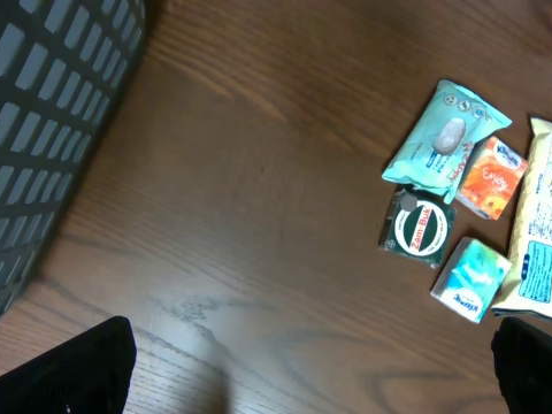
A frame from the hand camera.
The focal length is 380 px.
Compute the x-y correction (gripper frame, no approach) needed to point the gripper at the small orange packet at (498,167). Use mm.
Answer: 192 mm to the right / 59 mm down.
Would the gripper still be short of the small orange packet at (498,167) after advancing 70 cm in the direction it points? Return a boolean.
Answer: False
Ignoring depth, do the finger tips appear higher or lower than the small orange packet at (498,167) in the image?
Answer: Lower.
